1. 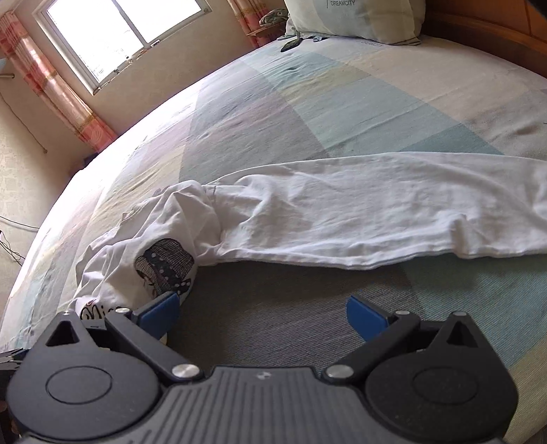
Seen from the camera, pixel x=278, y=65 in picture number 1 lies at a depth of 28.2 in.
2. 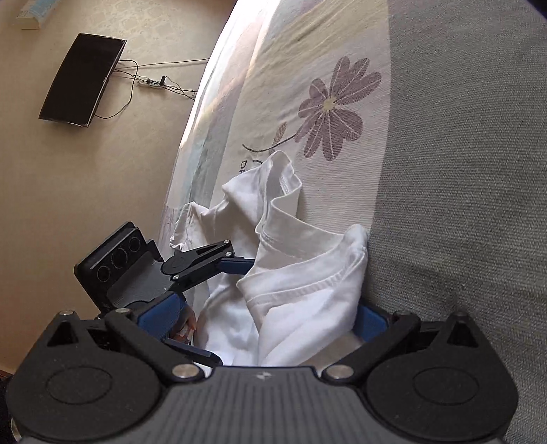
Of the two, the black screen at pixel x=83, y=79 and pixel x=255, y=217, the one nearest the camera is pixel x=255, y=217.
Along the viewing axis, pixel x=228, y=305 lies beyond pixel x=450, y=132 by 6.4 in.
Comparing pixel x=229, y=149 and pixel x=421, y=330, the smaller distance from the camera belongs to pixel x=421, y=330.
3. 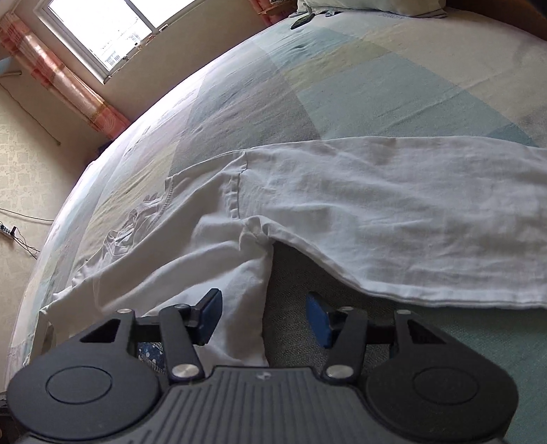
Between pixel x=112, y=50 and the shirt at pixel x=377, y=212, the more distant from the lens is pixel x=112, y=50.
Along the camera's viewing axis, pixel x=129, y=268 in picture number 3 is 10.7 in out.
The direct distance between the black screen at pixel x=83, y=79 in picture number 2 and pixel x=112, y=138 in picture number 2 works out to 20.7 in.
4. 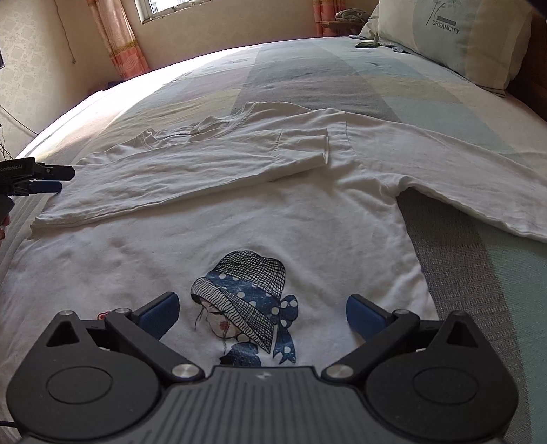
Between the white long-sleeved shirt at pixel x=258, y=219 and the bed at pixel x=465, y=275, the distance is 6.4 in.
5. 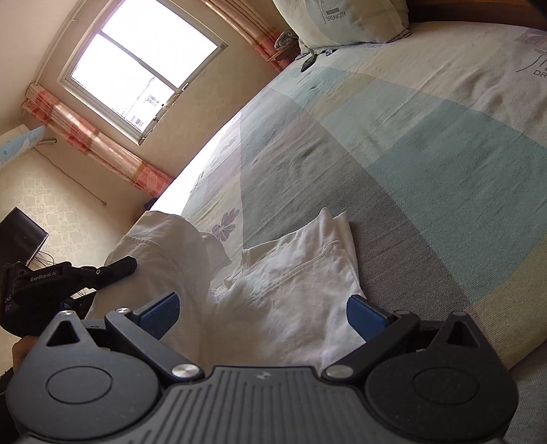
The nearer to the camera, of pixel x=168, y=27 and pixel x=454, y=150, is pixel x=454, y=150.
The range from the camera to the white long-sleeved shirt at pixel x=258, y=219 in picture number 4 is 8.0 in.
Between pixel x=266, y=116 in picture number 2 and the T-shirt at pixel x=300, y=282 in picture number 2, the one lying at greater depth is pixel x=266, y=116 in picture number 2.
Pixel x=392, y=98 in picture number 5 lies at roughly 15.4 in from the camera.
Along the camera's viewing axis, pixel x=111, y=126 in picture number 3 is 80.2 in out.
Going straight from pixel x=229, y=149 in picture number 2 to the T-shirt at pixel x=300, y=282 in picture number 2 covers 13.1 in.
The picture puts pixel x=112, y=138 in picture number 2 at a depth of 59.4 in.
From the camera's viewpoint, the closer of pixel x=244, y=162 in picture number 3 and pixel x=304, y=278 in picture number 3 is pixel x=304, y=278 in picture number 3.
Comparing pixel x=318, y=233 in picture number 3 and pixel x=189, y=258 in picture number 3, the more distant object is pixel x=189, y=258 in picture number 3.
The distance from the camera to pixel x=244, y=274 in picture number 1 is 9.8 in.
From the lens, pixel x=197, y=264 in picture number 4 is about 7.1 in away.
